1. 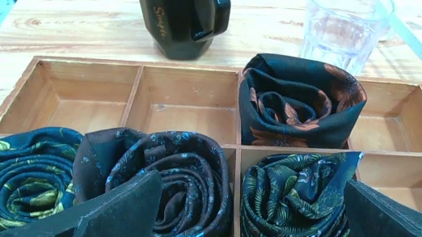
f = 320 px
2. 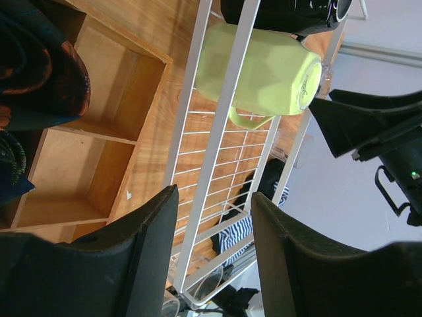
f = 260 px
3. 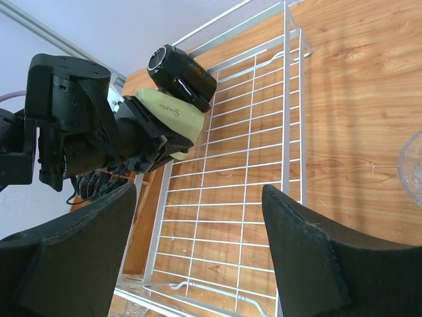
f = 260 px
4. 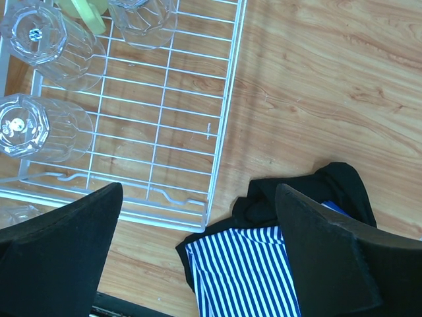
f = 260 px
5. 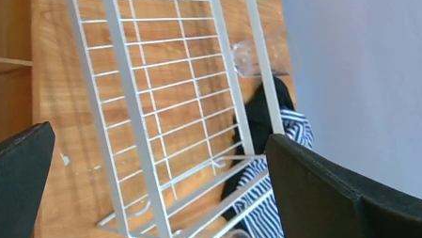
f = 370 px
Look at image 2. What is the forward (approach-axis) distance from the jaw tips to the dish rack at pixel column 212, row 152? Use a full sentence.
For the fingertips to be even with the dish rack at pixel column 212, row 152, the arm must advance 8.8 cm.
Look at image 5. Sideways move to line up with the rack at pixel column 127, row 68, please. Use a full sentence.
The lateral shift required before the jaws line up with the rack at pixel column 127, row 68 is 2.9 cm left.
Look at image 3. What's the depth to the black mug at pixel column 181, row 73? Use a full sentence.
The black mug at pixel column 181, row 73 appears at a camera distance of 42.6 cm.
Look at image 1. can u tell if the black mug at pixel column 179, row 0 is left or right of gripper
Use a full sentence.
Relative to the gripper, the black mug at pixel column 179, row 0 is on the left.
